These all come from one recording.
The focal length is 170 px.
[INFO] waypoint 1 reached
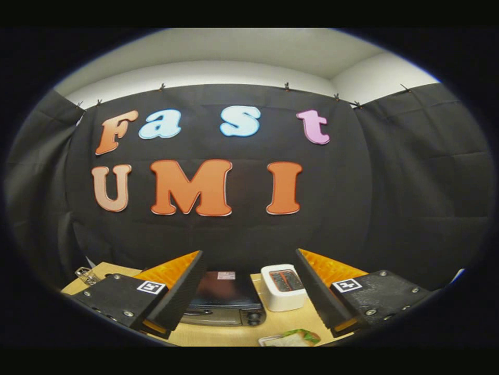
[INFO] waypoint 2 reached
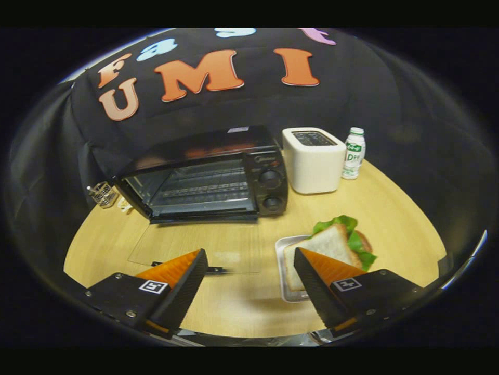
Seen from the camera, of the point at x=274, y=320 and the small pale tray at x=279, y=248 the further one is the small pale tray at x=279, y=248.
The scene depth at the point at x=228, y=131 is four hundred thirteen millimetres.
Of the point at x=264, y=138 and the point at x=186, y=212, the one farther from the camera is the point at x=186, y=212.
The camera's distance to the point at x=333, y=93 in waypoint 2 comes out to five hundred eighty millimetres.
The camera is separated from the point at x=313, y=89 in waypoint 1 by one thousand nine hundred forty-two millimetres.
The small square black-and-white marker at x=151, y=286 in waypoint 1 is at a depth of sixty-eight millimetres.
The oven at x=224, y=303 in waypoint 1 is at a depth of three hundred fourteen millimetres.
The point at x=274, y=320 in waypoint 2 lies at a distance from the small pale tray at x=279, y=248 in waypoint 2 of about one hundred fifty-nine millimetres.
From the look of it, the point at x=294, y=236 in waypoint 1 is seven hundred ninety-five millimetres from the camera.
